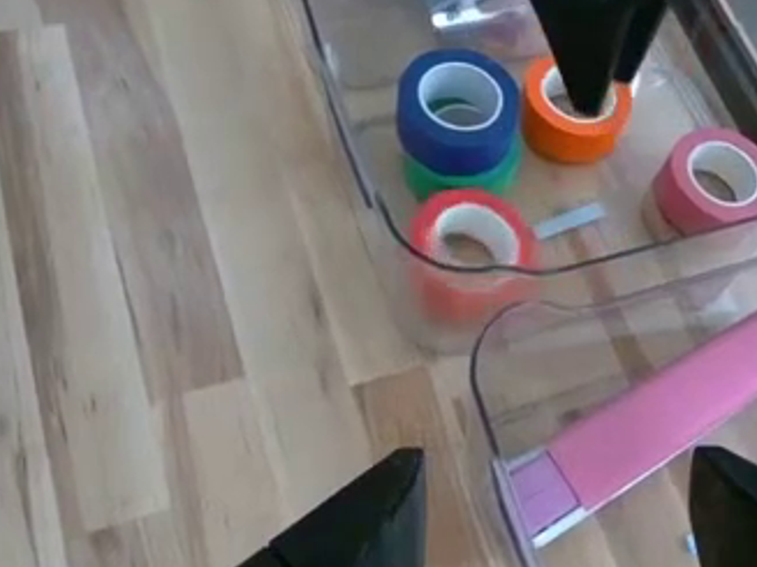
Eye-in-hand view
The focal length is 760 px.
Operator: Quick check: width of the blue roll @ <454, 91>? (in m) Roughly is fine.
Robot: That'd be about 0.06 meters.
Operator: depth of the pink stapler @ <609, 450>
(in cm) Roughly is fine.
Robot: 30 centimeters or so.
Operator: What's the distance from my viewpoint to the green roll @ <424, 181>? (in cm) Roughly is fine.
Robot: Maybe 39 centimeters.
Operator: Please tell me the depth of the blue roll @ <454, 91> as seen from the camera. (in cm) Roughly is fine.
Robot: It's 39 centimeters away.
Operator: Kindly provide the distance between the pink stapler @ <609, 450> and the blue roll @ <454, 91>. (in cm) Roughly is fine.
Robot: roughly 21 centimeters
